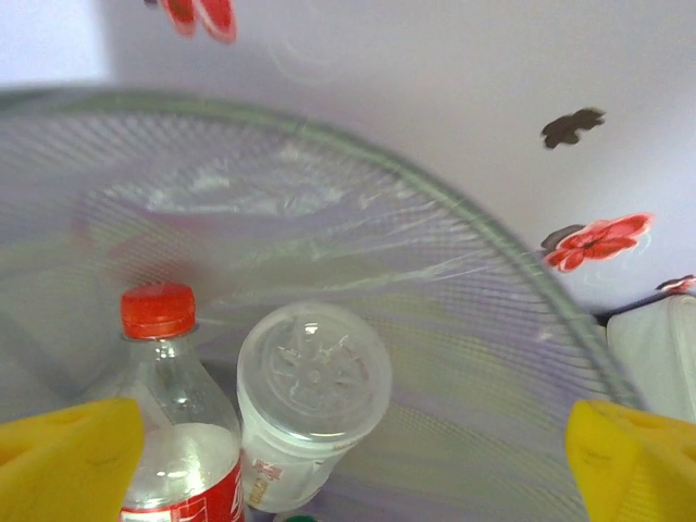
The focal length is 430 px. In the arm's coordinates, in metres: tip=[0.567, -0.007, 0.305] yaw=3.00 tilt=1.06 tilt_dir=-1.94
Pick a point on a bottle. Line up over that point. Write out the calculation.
Bottle: pixel (187, 473)
Where the gripper would land: (259, 440)
Error right in the image ≈ -0.025 m
Error up in the image ≈ -0.013 m
Image right, in the arm's axes = (cos(yaw), sin(yaw)) = (cos(3.00), sin(3.00)) = (-0.990, 0.141)
Image up, in the arm's axes = (-sin(yaw), cos(yaw)) = (-0.141, -0.990)
Move = error right × image right + error up × image up = -0.025 × (-0.990, 0.141) + (-0.013) × (-0.141, -0.990) = (0.027, 0.009) m
Goal = tip + move = (0.567, -0.007) + (0.027, 0.009) = (0.594, 0.002) m
Length of the move = √(0.027² + 0.009²) = 0.028 m
Lined up before the move (within 0.02 m)? 0.028 ≥ 0.02, so no
